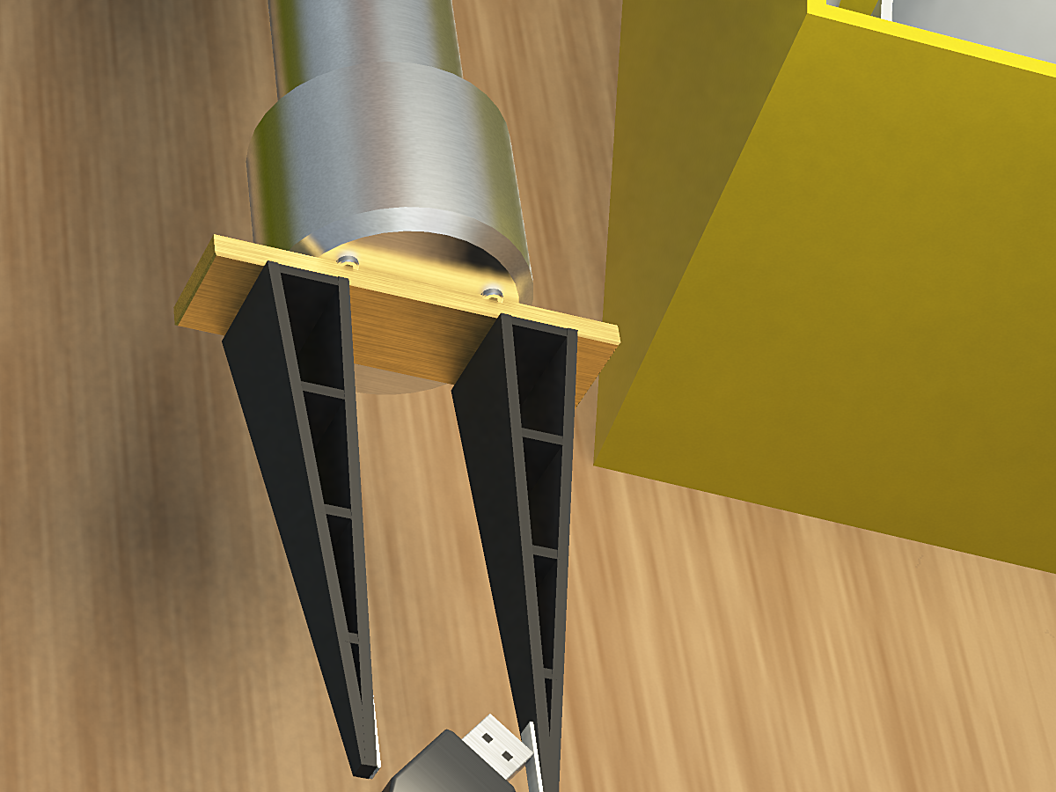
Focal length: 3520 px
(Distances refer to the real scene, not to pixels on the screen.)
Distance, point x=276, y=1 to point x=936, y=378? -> 20.3 centimeters.
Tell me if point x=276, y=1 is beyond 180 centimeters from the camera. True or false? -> False.
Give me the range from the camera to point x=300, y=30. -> 80.0 centimeters.
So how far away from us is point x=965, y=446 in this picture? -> 91.8 centimeters.
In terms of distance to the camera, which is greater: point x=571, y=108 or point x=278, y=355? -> Point x=571, y=108.
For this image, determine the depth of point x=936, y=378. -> 90.0 centimeters.
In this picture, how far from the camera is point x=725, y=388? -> 90.7 centimeters.
